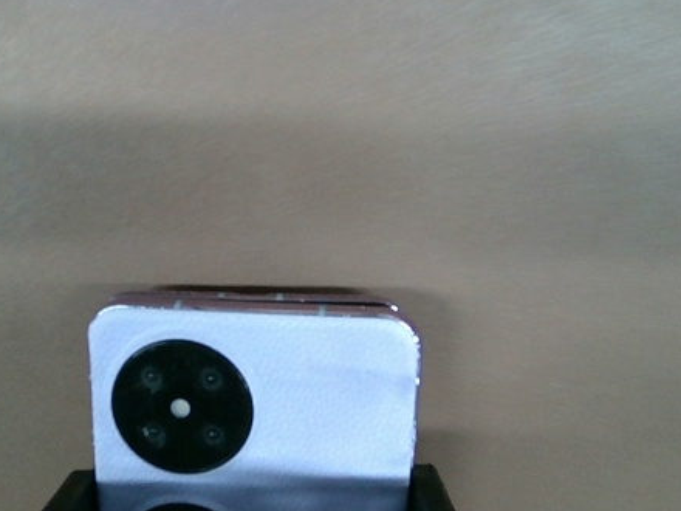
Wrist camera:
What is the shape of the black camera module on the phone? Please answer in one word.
Round
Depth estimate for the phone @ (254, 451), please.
129 millimeters
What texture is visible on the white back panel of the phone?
The white back panel has a fine, pebbled grain.
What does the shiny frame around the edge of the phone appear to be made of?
The frame appears to be made of polished metal.
